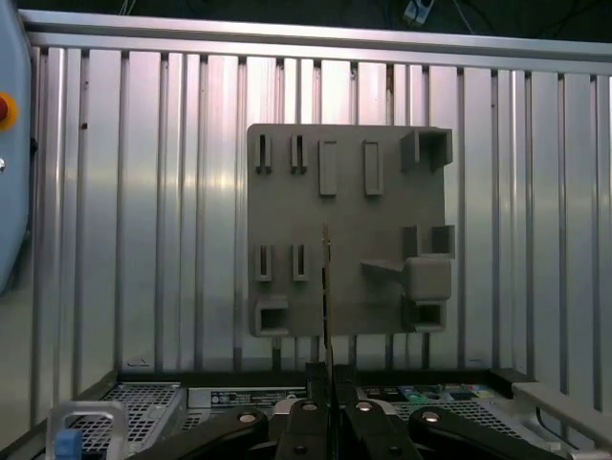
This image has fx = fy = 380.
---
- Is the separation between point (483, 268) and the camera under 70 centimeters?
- Yes.
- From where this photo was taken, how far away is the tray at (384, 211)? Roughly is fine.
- 39 centimeters.
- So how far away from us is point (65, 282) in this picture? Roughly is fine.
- 37 centimeters.
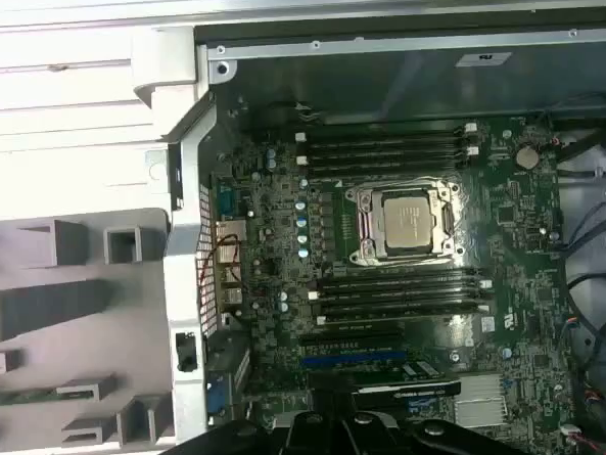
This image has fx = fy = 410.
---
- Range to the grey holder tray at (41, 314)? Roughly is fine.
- 27 centimeters.
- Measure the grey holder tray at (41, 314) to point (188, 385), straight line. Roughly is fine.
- 14 centimeters.
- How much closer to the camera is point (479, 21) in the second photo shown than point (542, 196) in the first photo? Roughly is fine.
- 19 centimeters.
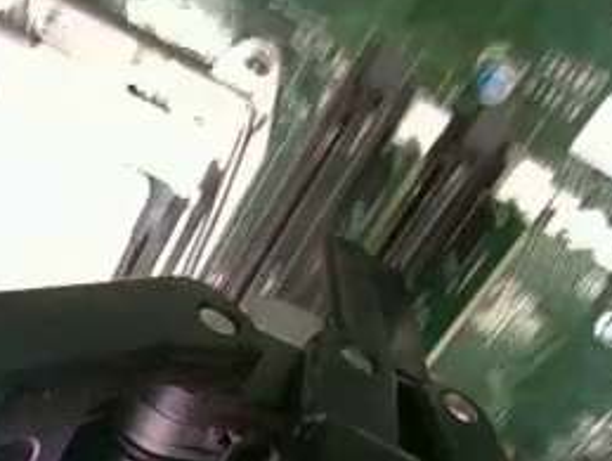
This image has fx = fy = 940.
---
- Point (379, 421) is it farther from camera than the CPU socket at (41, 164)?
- No.
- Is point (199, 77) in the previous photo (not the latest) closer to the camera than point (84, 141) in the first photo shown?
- Yes.
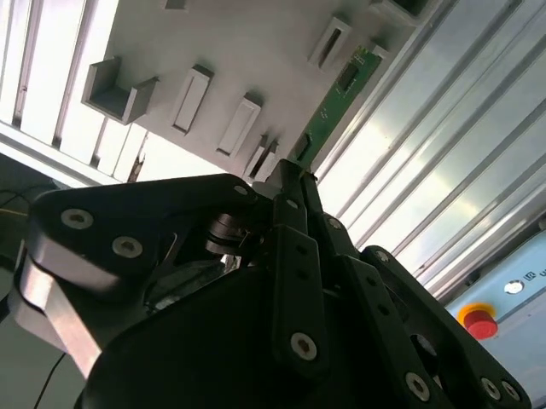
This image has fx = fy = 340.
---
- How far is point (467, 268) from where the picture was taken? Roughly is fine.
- 36 centimeters.
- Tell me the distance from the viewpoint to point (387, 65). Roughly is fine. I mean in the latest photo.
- 25 centimeters.
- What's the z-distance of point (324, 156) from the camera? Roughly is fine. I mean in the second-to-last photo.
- 19 centimeters.
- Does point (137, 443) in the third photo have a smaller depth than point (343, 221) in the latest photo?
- Yes.
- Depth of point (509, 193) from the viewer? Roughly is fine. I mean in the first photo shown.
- 42 centimeters.
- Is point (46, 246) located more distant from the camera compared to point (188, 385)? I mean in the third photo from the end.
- Yes.
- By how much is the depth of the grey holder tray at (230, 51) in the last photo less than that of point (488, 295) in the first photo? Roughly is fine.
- 14 centimeters.
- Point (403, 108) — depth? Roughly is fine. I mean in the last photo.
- 29 centimeters.
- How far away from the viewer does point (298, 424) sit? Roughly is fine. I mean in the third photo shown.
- 11 centimeters.
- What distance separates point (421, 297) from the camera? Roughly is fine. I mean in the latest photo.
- 11 centimeters.
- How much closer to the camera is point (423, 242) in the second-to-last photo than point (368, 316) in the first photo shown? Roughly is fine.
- 20 centimeters.
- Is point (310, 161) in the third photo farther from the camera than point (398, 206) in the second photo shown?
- No.
